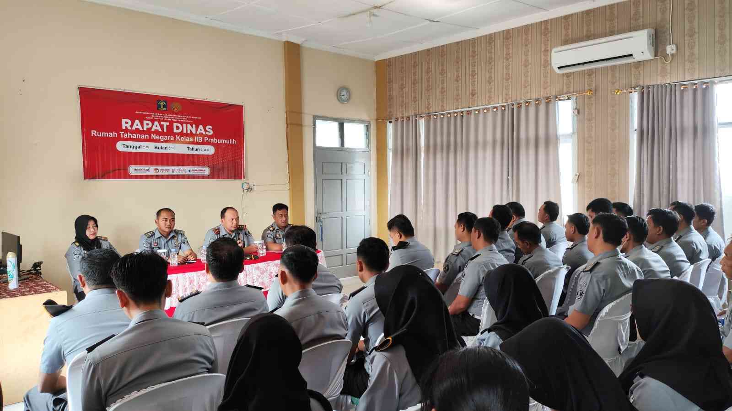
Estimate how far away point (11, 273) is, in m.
3.635
